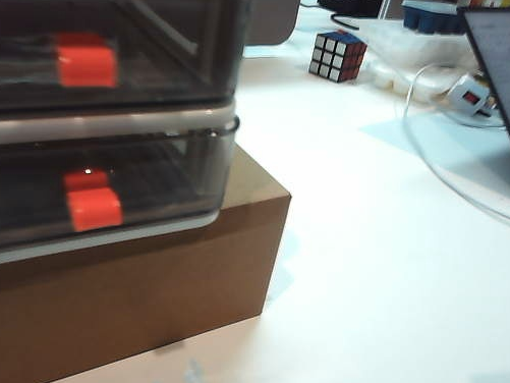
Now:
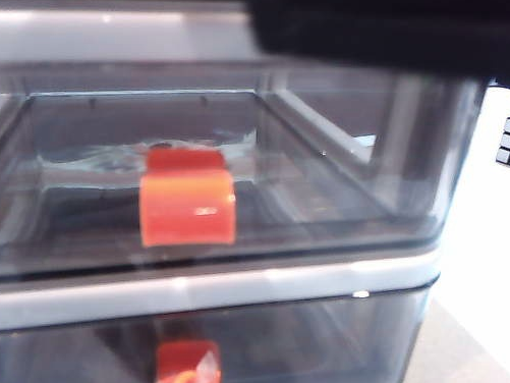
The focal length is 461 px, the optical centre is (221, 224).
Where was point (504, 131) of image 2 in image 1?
[315, 46]
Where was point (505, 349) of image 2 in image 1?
[300, 202]
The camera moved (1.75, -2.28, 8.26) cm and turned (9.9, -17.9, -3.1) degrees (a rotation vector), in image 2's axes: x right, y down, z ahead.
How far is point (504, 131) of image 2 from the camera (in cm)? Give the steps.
Match in image 1: (315, 46)
Lens distortion: small
Without the rotation = (315, 46) rotated by (-9.9, 17.9, 3.1) degrees = (480, 127)
Shift in x = 480 - 504 = -24 px
Pixels from centre = 480 - 221 = 259 px
Depth = (focal length * move right - pixels from centre * move ahead) / shift = (461 * 1.75 - 259 * 8.26) / (-24) = (806.75 - 2139.34) / (-24) = -1332.59 / (-24) = 55.5 cm
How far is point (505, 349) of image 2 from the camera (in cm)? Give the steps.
Match in image 1: (300, 202)
Lens distortion: small
Without the rotation = (300, 202) rotated by (-9.9, 17.9, 3.1) degrees = (463, 294)
Shift in y = 294 - 349 = -55 px
Pixels from centre = 294 - 224 = 70 px
Depth = (focal length * move down - pixels from centre * move ahead) / shift = (461 * (-2.28) - 70 * 8.26) / (-55) = (-1051.08 - 578.2) / (-55) = -1629.28 / (-55) = 29.6 cm
